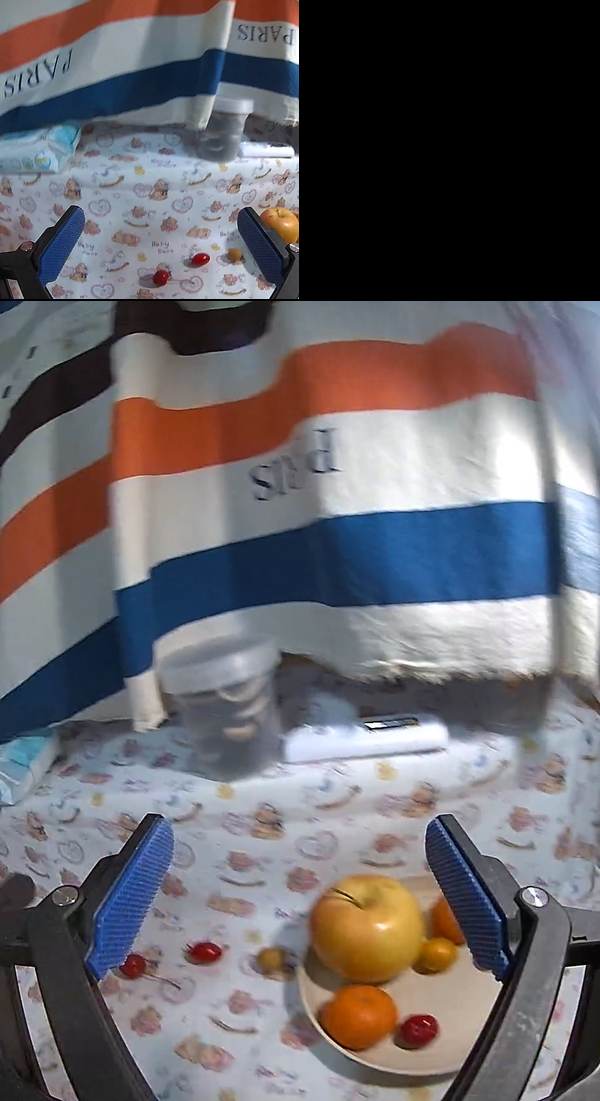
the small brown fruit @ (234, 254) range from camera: 24.0 centimeters
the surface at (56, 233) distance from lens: 7.4 centimeters
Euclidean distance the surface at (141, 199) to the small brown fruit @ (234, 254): 18.1 centimeters
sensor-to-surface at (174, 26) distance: 22.9 centimeters
